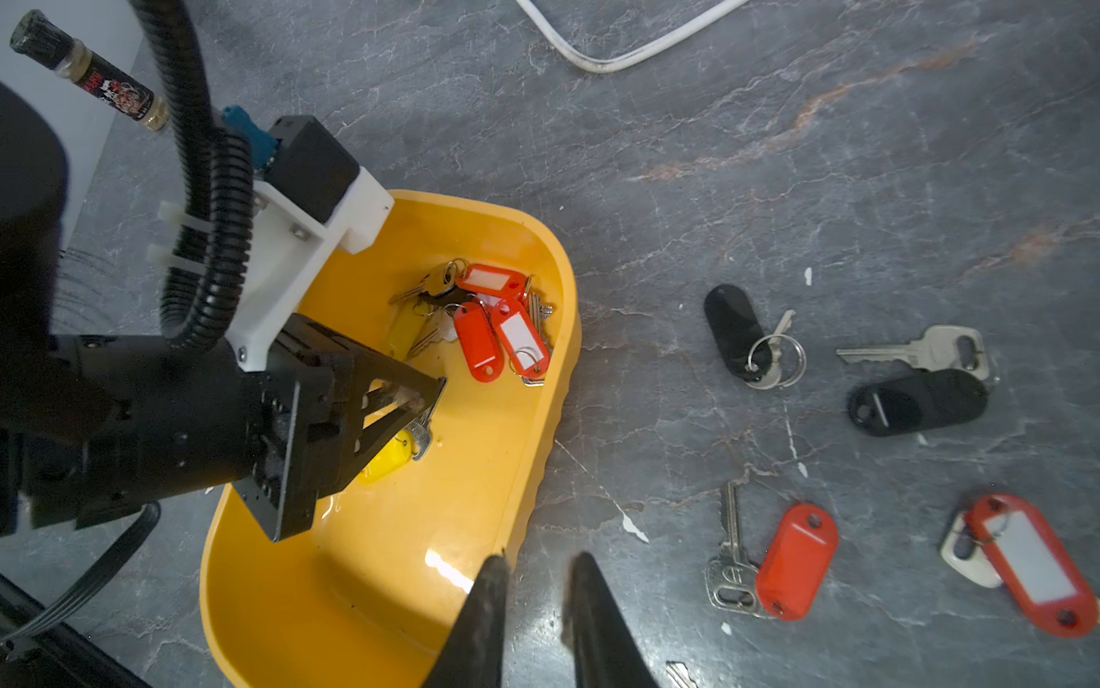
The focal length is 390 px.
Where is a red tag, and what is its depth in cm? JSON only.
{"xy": [479, 342], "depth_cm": 23.9}
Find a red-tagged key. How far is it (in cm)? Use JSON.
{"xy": [804, 546], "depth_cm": 17.4}
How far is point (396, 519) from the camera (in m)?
0.24
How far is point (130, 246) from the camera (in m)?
0.42
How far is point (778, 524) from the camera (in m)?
0.18
